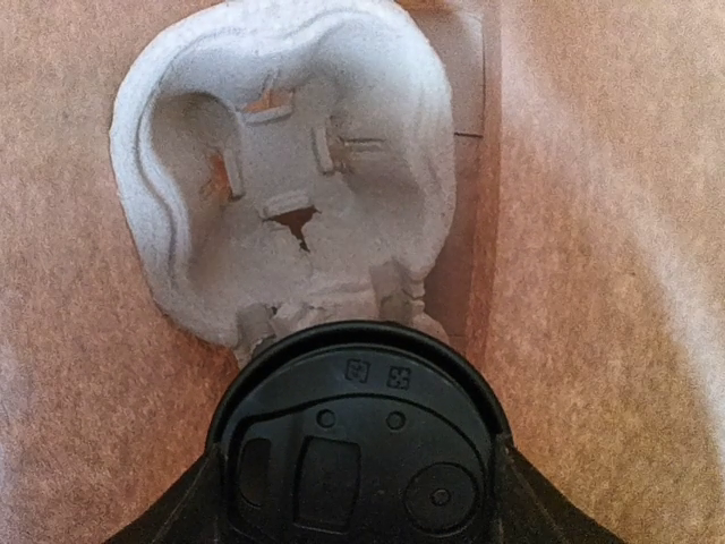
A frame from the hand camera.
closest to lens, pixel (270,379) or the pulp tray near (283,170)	Pixel (270,379)
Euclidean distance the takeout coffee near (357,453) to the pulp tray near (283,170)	8 centimetres
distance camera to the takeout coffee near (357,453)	7 centimetres
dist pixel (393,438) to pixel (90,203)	8 centimetres
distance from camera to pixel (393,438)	7 centimetres
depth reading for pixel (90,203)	7 centimetres
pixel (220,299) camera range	11 centimetres
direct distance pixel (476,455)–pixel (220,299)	8 centimetres
